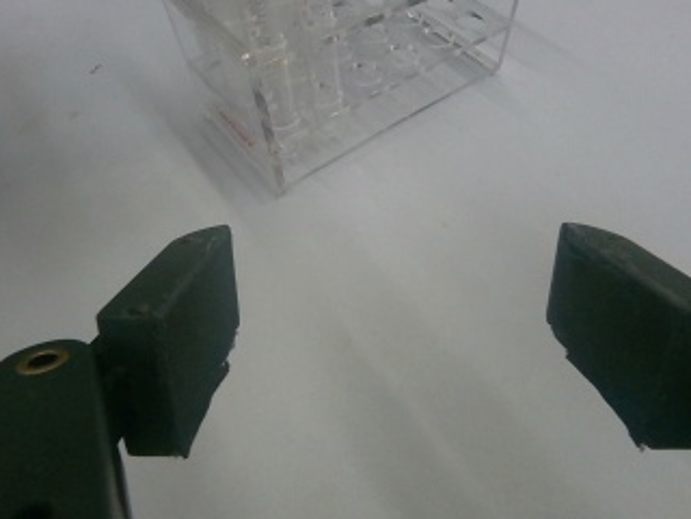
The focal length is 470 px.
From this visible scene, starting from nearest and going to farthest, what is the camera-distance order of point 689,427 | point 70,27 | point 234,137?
point 689,427
point 234,137
point 70,27

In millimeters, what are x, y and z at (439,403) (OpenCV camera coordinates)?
(35, 53, 172)

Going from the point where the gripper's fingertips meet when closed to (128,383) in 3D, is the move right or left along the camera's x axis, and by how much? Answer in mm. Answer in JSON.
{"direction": "left", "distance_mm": 45}

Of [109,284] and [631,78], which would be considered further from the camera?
[631,78]

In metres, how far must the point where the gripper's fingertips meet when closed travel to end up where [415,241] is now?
0.10

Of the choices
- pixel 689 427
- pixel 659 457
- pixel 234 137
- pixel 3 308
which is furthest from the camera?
pixel 234 137

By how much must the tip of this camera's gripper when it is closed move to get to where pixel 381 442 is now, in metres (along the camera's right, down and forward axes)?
(0.000, 0.058, 0.054)

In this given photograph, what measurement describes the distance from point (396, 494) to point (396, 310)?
0.226 feet

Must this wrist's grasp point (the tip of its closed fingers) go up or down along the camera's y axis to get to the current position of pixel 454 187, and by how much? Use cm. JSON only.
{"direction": "up", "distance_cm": 4.2}

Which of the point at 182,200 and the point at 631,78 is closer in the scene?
the point at 182,200

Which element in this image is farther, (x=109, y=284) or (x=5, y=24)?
(x=5, y=24)

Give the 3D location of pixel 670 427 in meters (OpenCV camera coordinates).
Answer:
(0.052, 0.027, 0.073)

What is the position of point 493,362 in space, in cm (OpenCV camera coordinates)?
(5.7, 4.0, 18.0)

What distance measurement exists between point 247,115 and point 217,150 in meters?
0.05

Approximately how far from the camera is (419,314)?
7.57 inches

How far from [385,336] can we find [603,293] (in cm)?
11.3

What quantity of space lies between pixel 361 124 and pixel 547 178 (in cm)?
9.8

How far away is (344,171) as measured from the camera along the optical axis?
23.5 centimetres

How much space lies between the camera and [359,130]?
247 millimetres

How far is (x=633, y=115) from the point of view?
25.0 cm

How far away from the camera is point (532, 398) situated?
17.1cm

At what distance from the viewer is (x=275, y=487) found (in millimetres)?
160

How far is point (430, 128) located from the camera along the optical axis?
0.25 m

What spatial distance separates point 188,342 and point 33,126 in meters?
0.25

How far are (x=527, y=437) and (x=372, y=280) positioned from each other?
8.5 centimetres

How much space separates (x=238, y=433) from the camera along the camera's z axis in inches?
6.69

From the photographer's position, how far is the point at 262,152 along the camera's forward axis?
0.21 m
